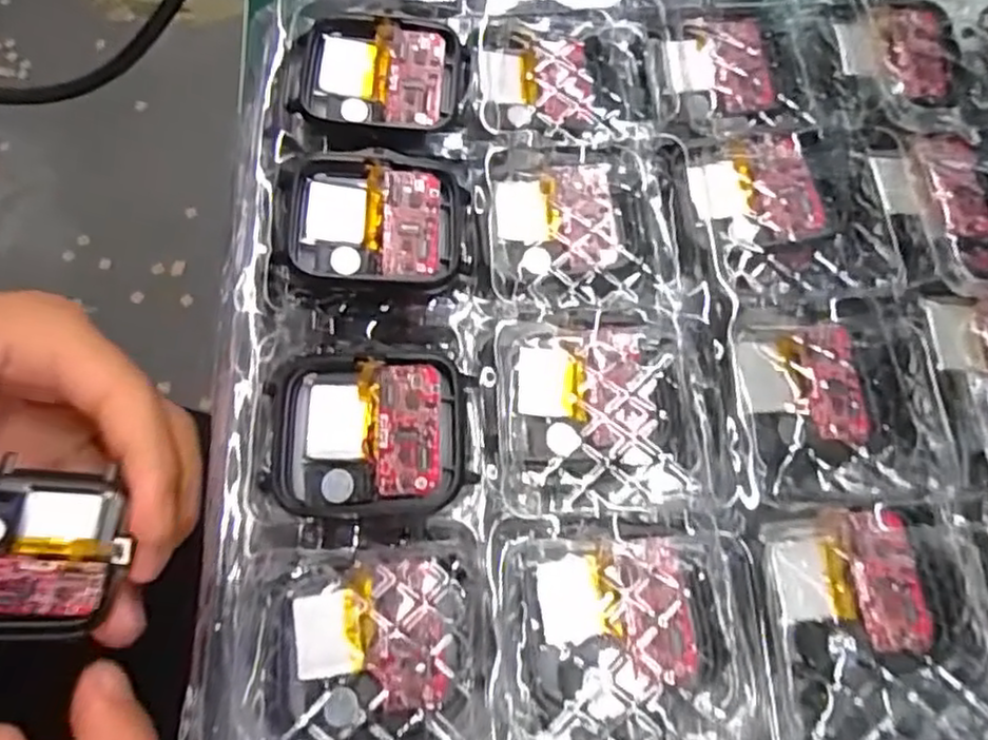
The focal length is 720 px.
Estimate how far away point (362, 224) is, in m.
0.18
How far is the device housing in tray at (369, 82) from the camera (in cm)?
20.3
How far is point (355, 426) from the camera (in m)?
0.16
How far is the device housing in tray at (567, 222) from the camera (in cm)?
19.7
